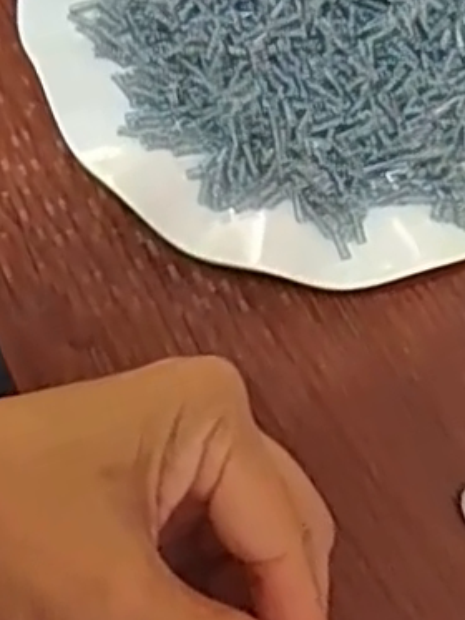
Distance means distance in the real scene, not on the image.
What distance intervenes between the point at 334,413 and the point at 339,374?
12mm

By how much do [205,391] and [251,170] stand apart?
9.8cm

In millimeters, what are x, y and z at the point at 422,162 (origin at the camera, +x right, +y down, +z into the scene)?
(61, -47, 309)

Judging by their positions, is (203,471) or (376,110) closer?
(203,471)

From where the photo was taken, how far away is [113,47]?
0.31m

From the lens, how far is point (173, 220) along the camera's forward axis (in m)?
0.29

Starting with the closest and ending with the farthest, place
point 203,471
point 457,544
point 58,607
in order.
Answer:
point 58,607
point 203,471
point 457,544

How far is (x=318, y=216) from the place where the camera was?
0.30m

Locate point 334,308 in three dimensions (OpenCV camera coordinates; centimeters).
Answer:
(3.3, -0.1, 31.6)

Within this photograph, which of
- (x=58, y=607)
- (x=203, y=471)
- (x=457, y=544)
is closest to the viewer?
(x=58, y=607)

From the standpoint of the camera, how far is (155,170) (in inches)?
11.85

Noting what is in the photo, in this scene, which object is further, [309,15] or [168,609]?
[309,15]

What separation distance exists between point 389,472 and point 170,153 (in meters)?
0.12

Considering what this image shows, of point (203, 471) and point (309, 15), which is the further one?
point (309, 15)

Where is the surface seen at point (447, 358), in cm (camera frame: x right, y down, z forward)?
(6.8, 1.5, 31.2)

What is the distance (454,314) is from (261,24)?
0.374 feet

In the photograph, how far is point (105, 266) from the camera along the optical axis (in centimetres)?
31.6

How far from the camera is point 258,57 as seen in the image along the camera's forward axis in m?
0.31

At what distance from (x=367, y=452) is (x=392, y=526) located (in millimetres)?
23

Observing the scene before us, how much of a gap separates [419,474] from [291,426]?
4.1cm

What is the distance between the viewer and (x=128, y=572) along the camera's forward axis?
213 mm

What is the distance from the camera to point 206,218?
0.980 ft

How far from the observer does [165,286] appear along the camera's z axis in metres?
0.31
